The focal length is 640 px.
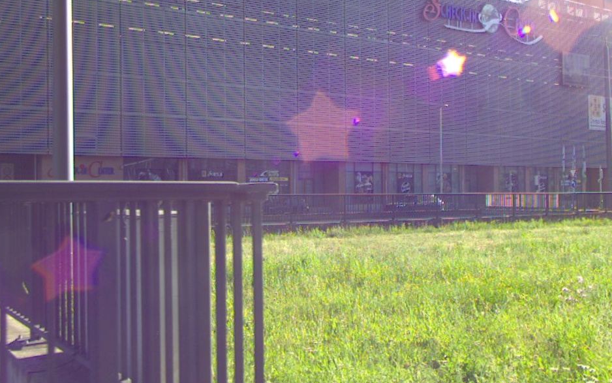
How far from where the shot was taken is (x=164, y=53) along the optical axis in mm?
48508

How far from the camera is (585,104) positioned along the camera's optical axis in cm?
8184

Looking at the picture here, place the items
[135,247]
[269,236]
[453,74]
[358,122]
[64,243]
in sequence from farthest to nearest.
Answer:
[453,74] → [358,122] → [269,236] → [64,243] → [135,247]

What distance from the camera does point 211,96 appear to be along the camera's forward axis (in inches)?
1995

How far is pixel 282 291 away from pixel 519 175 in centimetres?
7043

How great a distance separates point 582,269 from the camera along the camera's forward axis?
33.2ft

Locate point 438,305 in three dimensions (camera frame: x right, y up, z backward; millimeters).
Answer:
(1446, -1216, -7408)

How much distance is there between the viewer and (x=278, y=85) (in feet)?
180

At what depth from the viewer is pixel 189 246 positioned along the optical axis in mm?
2272

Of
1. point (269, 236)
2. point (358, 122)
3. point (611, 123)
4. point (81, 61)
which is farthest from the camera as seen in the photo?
point (611, 123)

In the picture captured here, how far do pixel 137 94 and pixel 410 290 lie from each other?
41974mm

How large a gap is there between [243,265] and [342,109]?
50.0 m

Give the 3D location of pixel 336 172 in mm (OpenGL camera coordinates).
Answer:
(2652, 1692, -59241)

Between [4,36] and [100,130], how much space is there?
8963 millimetres

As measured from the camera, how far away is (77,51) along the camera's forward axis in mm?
44614

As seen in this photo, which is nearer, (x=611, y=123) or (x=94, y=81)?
(x=94, y=81)

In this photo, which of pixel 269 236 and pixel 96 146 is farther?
pixel 96 146

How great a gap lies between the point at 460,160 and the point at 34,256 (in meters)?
67.5

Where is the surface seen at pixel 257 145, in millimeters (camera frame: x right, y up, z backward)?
(-4201, 3780, -54050)

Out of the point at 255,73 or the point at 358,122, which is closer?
the point at 255,73

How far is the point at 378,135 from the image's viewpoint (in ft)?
202

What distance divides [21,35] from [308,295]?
40470 mm

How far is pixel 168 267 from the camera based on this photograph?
11.0ft
